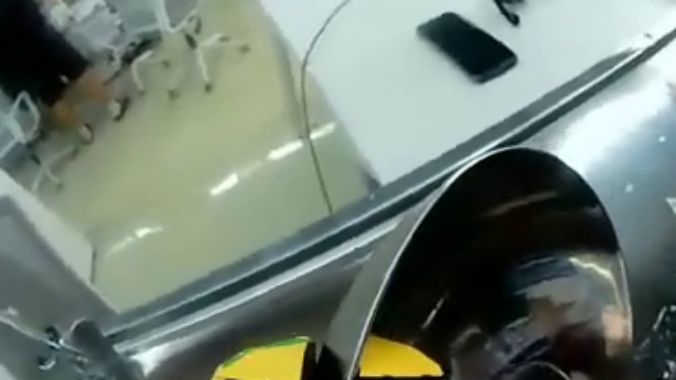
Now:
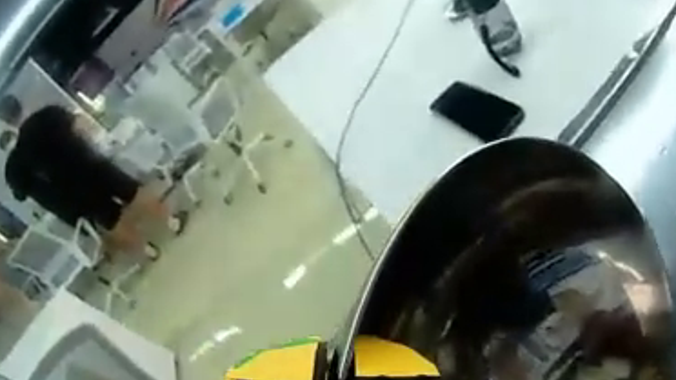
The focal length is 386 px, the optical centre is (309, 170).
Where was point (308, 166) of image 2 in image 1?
[260, 74]
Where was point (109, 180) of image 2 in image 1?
[59, 57]
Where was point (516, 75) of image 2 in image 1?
[515, 23]
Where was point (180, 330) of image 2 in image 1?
[103, 221]
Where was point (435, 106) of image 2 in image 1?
[422, 28]
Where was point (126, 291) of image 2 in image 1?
[55, 173]
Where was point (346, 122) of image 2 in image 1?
[318, 31]
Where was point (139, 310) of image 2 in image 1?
[65, 194]
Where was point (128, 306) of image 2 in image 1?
[55, 189]
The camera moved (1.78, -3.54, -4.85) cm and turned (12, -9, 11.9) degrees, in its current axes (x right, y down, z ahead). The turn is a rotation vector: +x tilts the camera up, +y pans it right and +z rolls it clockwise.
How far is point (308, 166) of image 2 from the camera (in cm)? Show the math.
In image 1: (260, 74)
Lens distortion: small
Without the rotation = (260, 74) rotated by (-12, 9, -11.9) degrees = (311, 162)
Parallax in y = 162 − 166 = -4 px, too small to triangulate
Estimated depth ≈ 248.1 cm
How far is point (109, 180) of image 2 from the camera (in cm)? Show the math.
In image 1: (59, 57)
Lens distortion: too large to triangulate
Estimated depth ≈ 255.1 cm
